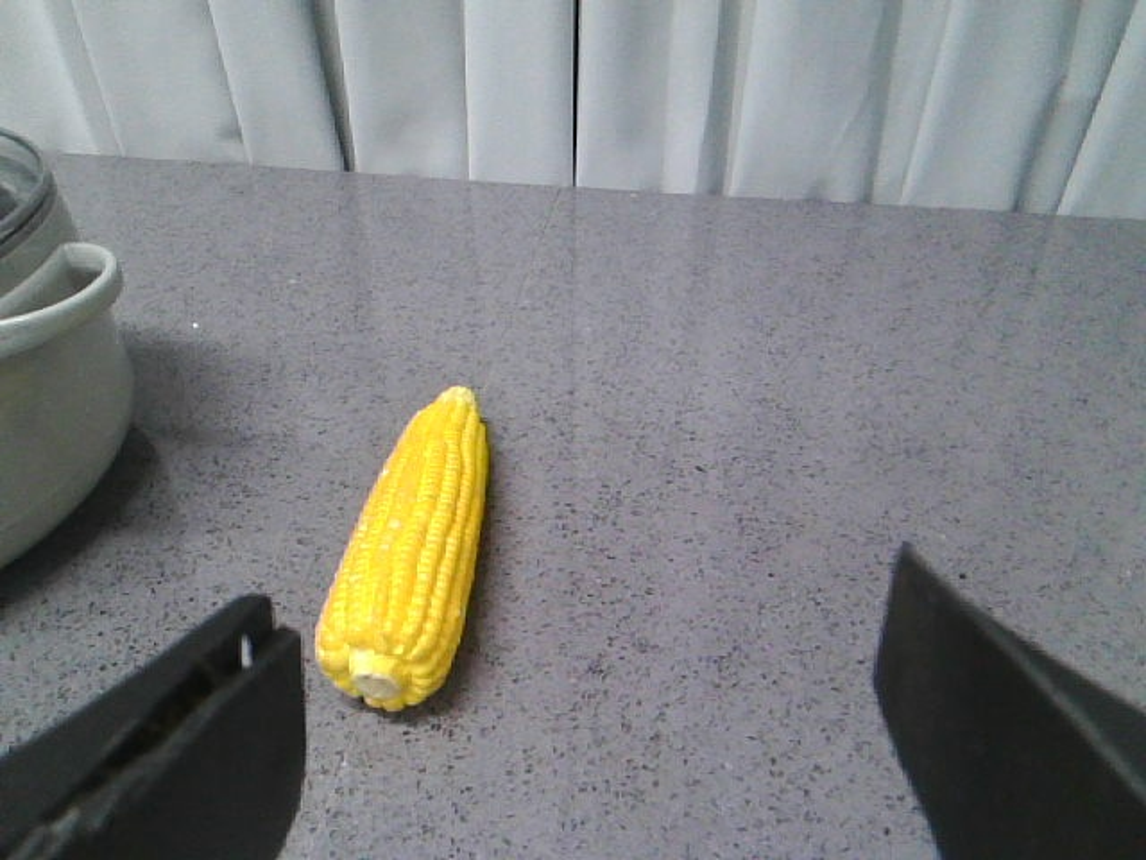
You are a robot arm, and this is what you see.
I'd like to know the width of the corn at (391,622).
The breadth of the corn at (391,622) is about 4.8 centimeters.

